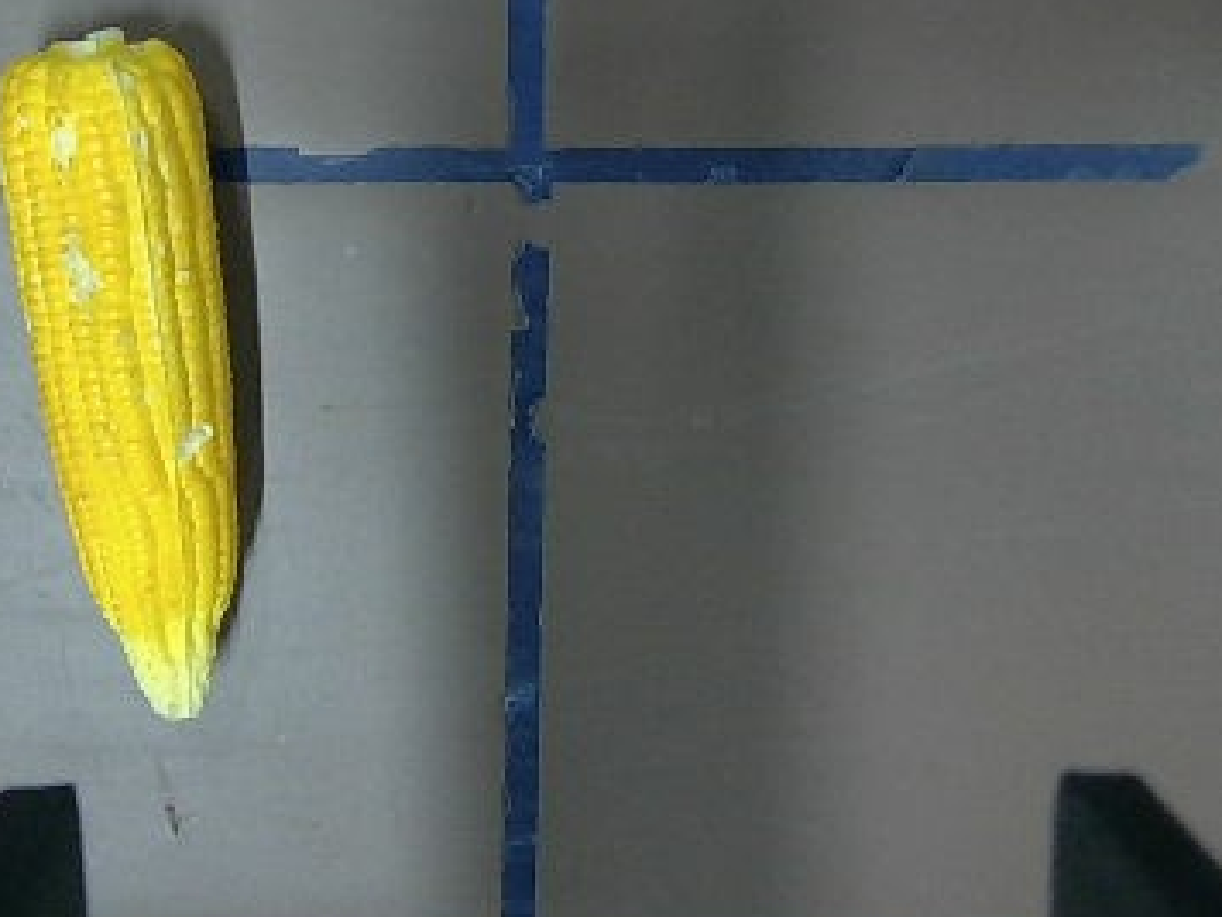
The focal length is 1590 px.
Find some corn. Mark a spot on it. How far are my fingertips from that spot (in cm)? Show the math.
Where the fingertips would meet: at (555, 817), depth ≈ 16.0 cm
Corn: at (97, 118), depth ≈ 37.7 cm
Ahead = object depth - fingertip depth = 37.7 - 16.0 = 21.7 cm
Right of the fingertips ≈ -9.1 cm
Down from the fingertips ≈ -8.8 cm
Straight-line distance = √(ahead² + right² + down²) = √(21.7² + (-9.1)² + (-8.8)²) = 25.1 cm
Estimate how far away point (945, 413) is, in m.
0.45
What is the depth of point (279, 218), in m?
0.43
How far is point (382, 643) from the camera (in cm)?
45.8
